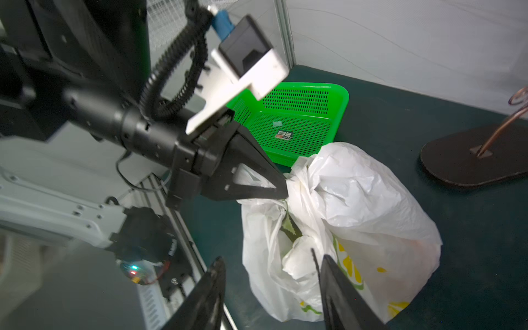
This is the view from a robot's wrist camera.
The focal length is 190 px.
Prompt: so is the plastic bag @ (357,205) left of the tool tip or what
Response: No

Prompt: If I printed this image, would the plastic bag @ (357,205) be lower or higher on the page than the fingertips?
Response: Higher

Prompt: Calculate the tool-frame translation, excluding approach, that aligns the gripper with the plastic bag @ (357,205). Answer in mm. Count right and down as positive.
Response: (81, 26)

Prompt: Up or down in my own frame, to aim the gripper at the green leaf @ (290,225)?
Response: down

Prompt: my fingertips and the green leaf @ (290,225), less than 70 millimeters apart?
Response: No

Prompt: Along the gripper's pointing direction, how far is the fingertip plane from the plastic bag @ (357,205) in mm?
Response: 78

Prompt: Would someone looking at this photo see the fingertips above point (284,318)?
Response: Yes

